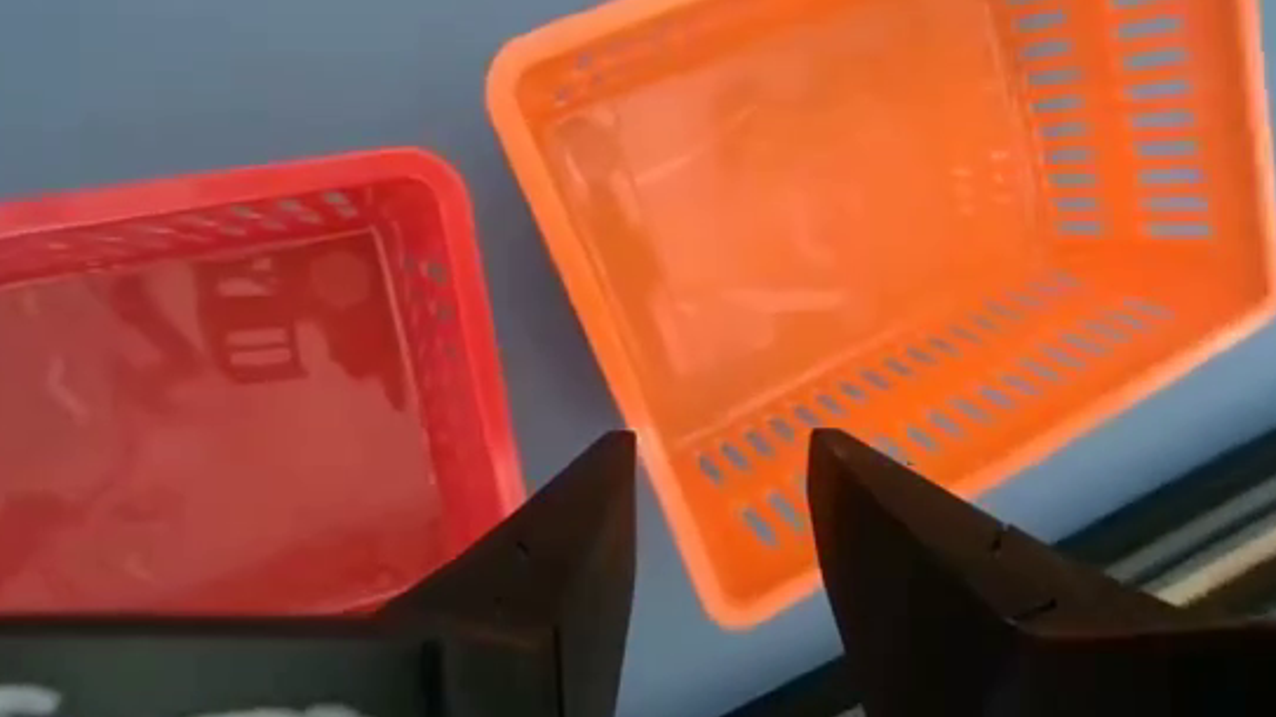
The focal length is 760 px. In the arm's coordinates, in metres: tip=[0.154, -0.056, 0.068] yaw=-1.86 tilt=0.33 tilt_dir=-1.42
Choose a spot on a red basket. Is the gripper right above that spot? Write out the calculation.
Red basket: at (203, 431)
Going straight down, the gripper lands at: (600, 341)
Gap right in the image: about -0.084 m
Gap up in the image: about -0.012 m
Image right, in the arm's axes = (cos(yaw), sin(yaw)) = (cos(-1.86), sin(-1.86)) = (-0.285, -0.958)
Image up, in the arm's axes = (-sin(yaw), cos(yaw)) = (0.958, -0.285)
Move = gap right * image right + gap up * image up = -0.084 * (-0.285, -0.958) + (-0.012) * (0.958, -0.285) = (0.012, 0.084) m
Target = tip + move = (0.154, -0.056) + (0.012, 0.084) = (0.166, 0.028) m
Distance to move = sqrt(0.012^2 + 0.084^2) = 0.085 m
Lined up (within 0.02 m)? 0.085 >= 0.02, so no
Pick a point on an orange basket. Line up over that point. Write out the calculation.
Orange basket: at (891, 146)
Going straight down, the gripper lands at: (600, 341)
Gap right in the image: about 0.076 m
Gap up in the image: about 0.045 m
Image right, in the arm's axes = (cos(yaw), sin(yaw)) = (cos(-1.86), sin(-1.86)) = (-0.285, -0.958)
Image up, in the arm's axes = (-sin(yaw), cos(yaw)) = (0.958, -0.285)
Move = gap right * image right + gap up * image up = 0.076 * (-0.285, -0.958) + 0.045 * (0.958, -0.285) = (0.021, -0.086) m
Target = tip + move = (0.154, -0.056) + (0.021, -0.086) = (0.175, -0.142) m
Distance to move = sqrt(0.021^2 + (-0.086)^2) = 0.089 m
Lined up before the move (within 0.02 m)? 0.089 >= 0.02, so no
